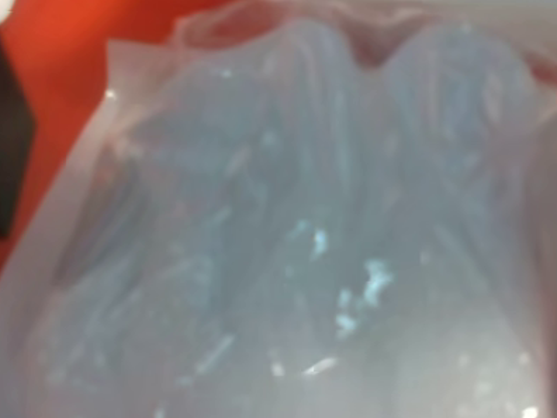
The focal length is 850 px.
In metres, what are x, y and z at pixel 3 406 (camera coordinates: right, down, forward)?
(-0.031, 0.022, 0.099)

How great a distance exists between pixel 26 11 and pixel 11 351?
60 millimetres

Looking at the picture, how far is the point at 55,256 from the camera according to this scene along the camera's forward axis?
0.354ft

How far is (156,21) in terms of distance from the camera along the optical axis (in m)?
0.138

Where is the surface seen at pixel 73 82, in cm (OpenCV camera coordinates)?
(-3.0, -1.9, 13.1)

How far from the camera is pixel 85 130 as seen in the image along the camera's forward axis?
124 millimetres

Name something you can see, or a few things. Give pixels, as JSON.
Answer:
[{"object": "bandage", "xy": [308, 303]}]

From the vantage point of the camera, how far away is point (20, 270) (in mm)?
111

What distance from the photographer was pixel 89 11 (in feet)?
0.459

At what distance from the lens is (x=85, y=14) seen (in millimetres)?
140

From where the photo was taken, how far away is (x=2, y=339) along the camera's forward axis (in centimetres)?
10.6

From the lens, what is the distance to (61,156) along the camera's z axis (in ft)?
0.393
